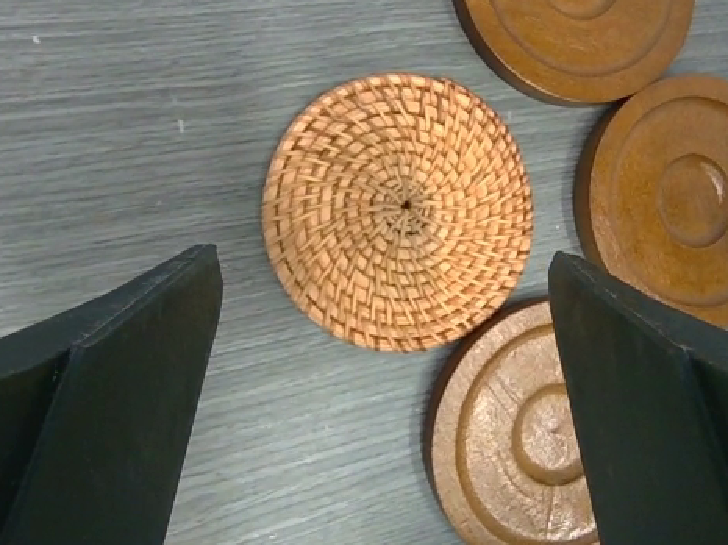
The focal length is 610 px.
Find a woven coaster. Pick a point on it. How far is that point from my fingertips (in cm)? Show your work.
Where the fingertips would meet: at (383, 261), depth ≈ 14.9 cm
Woven coaster: at (396, 213), depth ≈ 23.2 cm
Forward = object depth - fingertip depth = 23.2 - 14.9 = 8.3 cm
Right of the fingertips ≈ 0.4 cm
Down from the fingertips ≈ -0.9 cm
Distance = sqrt(forward^2 + right^2 + down^2) = sqrt(8.3^2 + 0.4^2 + (-0.9)^2) = 8.4 cm
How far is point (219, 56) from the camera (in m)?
0.224
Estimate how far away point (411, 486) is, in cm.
23.5
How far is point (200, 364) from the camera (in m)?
0.133
